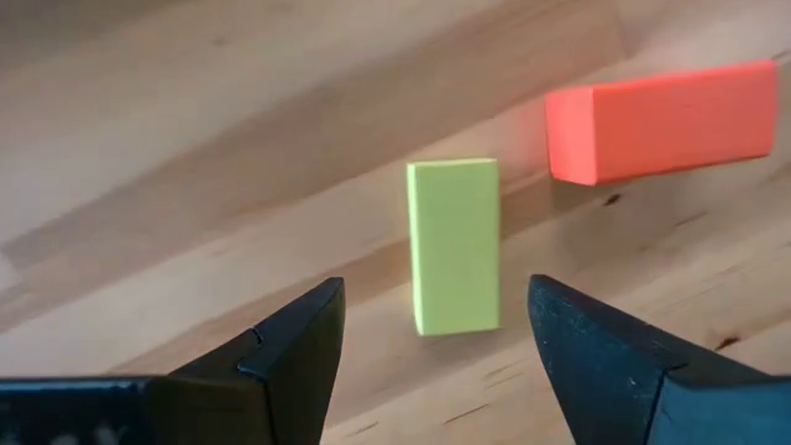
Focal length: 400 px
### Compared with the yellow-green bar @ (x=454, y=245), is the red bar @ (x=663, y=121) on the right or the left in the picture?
right

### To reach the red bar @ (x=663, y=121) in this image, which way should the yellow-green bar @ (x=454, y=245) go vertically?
up

